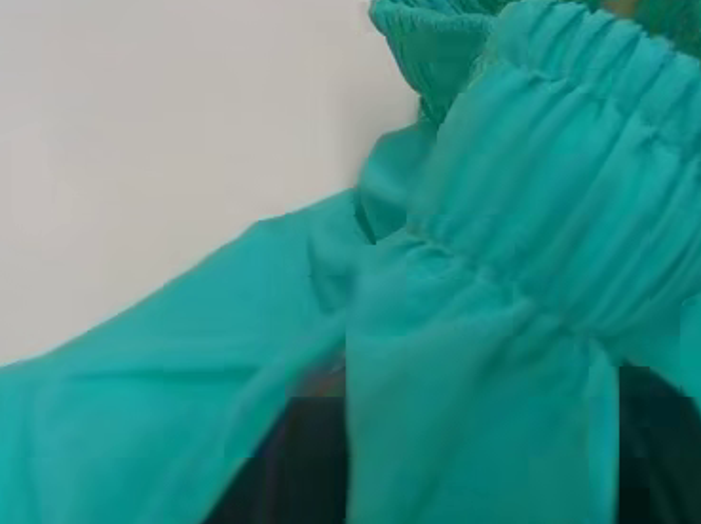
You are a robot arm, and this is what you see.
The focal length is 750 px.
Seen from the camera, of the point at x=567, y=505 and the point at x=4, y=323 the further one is the point at x=4, y=323.
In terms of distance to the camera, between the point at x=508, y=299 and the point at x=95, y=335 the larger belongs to the point at x=95, y=335.
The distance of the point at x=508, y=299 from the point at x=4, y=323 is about 19 cm.
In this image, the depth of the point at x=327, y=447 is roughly 6 cm.
